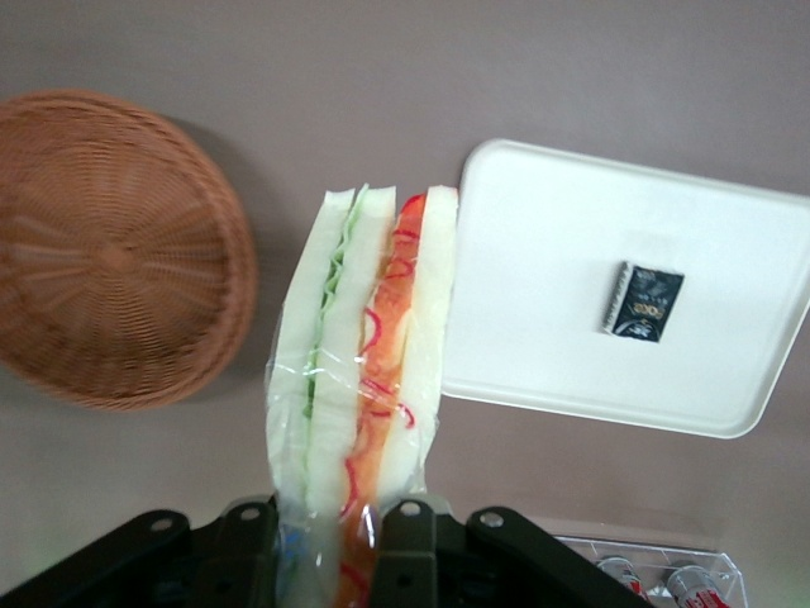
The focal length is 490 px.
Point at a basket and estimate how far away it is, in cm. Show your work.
Pixel: (128, 259)
Opposite edges: (128, 103), (128, 408)
Size in the image = 408 - 103 = 305 px
Real size ~ 28.1 cm
Depth = focal length * real size / size in the image = 490 * 28.1 / 305 = 45.1 cm
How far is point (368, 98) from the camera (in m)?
0.45
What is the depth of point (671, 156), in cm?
46.6
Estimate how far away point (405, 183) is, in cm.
47.2
